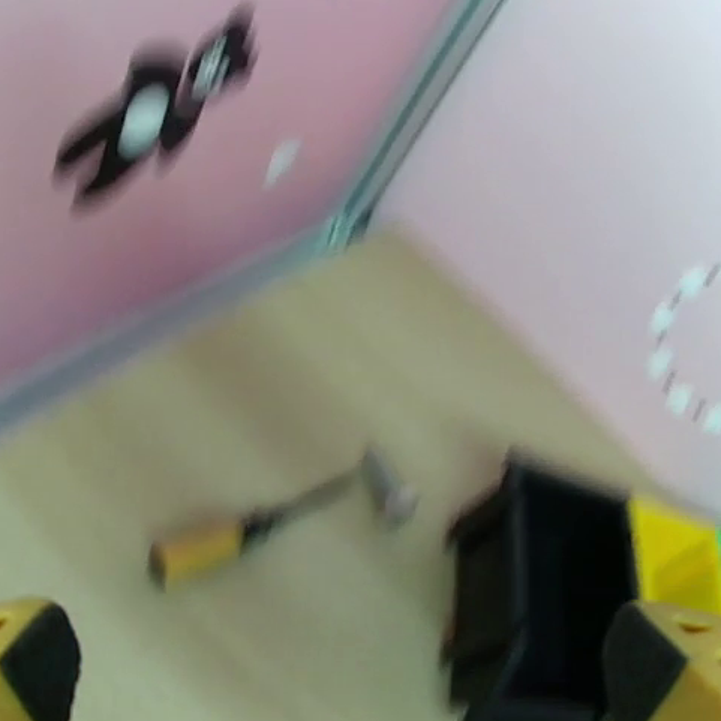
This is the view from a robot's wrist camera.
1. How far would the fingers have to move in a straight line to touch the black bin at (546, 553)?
About 421 mm
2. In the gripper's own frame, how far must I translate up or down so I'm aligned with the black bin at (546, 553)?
279 mm down
